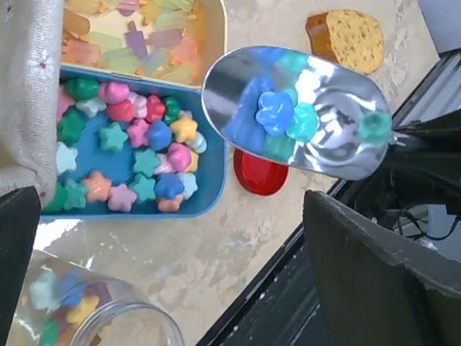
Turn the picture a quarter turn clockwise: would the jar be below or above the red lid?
above
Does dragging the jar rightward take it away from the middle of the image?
no
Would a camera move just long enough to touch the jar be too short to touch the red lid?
yes
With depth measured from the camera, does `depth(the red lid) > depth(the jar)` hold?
yes
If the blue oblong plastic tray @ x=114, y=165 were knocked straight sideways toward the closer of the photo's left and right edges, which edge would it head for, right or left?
left
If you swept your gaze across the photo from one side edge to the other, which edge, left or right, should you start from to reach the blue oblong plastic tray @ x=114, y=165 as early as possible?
left
